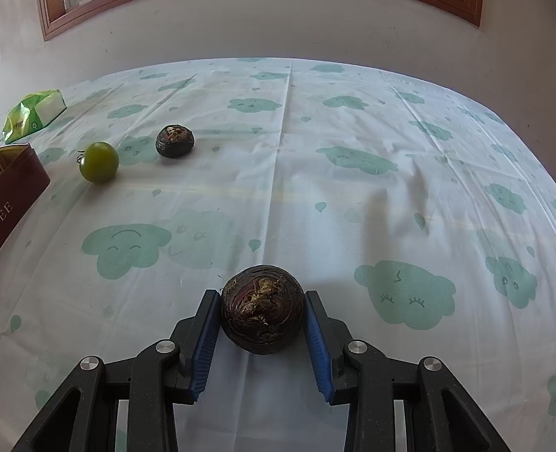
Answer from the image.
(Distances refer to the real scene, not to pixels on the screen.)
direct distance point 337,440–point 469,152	0.336m
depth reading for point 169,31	0.582m
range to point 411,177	0.204m
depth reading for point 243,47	0.624m
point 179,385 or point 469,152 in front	point 179,385
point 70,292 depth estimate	0.122m
